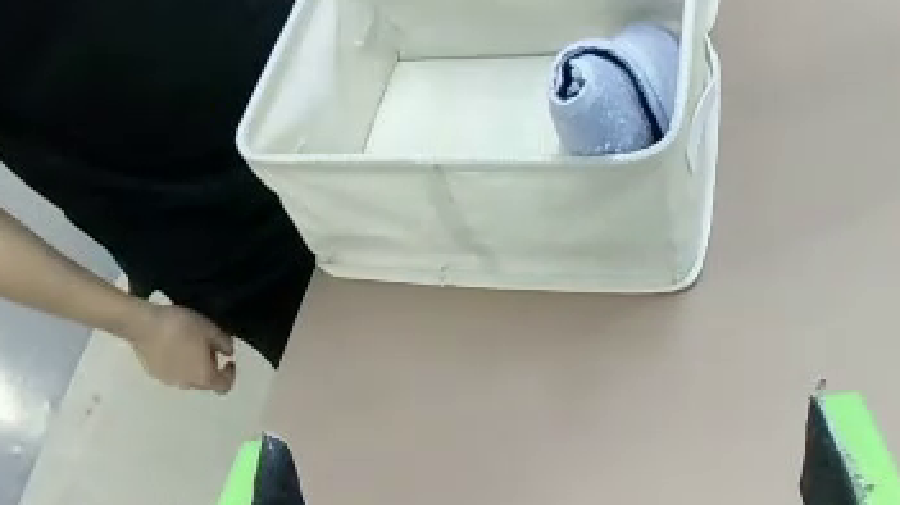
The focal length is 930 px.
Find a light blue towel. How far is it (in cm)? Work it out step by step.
Position in the image: (614, 85)
Edges: (614, 39), (614, 152)
Size in pixels = 152 - 39 = 113 px
Actual size ≈ 6.1 cm
Depth = focal length * actual size / size in pixels = 930 * 6.1 / 113 = 50.2 cm
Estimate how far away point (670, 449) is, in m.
0.53
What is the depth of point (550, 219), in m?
0.55
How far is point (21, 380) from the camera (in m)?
1.88
